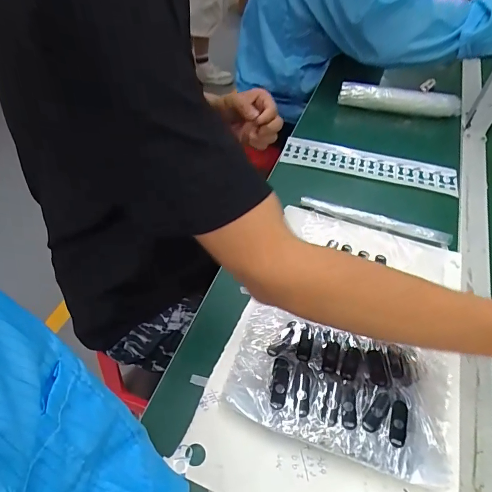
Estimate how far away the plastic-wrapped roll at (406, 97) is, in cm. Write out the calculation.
Endpoints: (339, 94), (461, 108)
Actual size ≈ 24.0 cm
Size in the image = √((461 - 339)² + (108 - 94)²) = 123 px
Focal length ≈ 370 px
Distance from the camera = focal length · actual size / size in the image = 370 · 24.0 / 123 = 72.2 cm
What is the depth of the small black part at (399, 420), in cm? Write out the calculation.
Endpoints: (401, 400), (396, 447)
Actual size ≈ 4.4 cm
Size in the image = √((401 - 396)² + (447 - 400)²) = 47 px
Distance from the camera = focal length · actual size / size in the image = 370 · 4.4 / 47 = 34.6 cm
